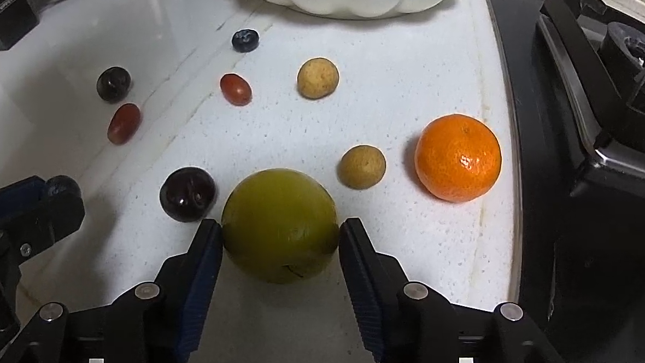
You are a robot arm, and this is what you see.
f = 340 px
A guess about which side of the orange at (x=456, y=151) the small tan fruit at (x=319, y=77) is on turned out correct. Which side was guessed, right or left? Answer: left
If the two objects were slid sideways until they lined up along the camera's line of sight, which would be blocked from view, the small tan fruit at (x=319, y=77) or the yellow-green fruit at (x=280, y=227)? Answer: the small tan fruit
Which side of the orange at (x=456, y=151), right or left as the camera sees it, would you poke so that it slides closer to the yellow-green fruit at (x=280, y=227)? Answer: right
Suppose the image is mirrored top-to-bottom; is the orange at (x=456, y=151) then positioned higher in it than the small tan fruit at (x=319, y=77)? Answer: yes
With y growing downward, would a filter keeping objects whose y is smaller than the y of the small tan fruit at (x=319, y=77) keep the orange at (x=456, y=151)? Answer: no
Suppose someone stood far beyond both objects, looking straight back toward the camera. Which would be farther from them, the orange at (x=456, y=151) or the small tan fruit at (x=319, y=77)? Answer: the orange
